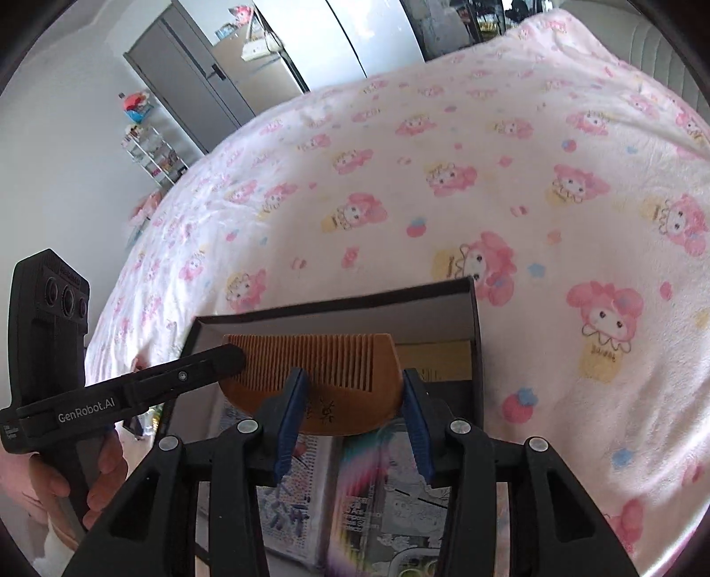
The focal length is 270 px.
Operator: If you measured from the camera, would pixel (455, 221) or pixel (467, 104) be closer?
Robot: pixel (455, 221)
Operator: What distance separates pixel (230, 189) from the camera in cm?
Robot: 64.0 centimetres
Operator: How far off is pixel (490, 144) from whoever took this picture in cm?
Robot: 36.1 centimetres
Operator: how far away is pixel (490, 144) from pixel (350, 103)
Use cm.
Robot: 50.6 centimetres
Operator: What's the camera's distance to pixel (350, 103) in cm?
Robot: 66.2 centimetres
Operator: What is the distance between the camera and pixel (166, 108) in cm?
Robot: 179.2 centimetres
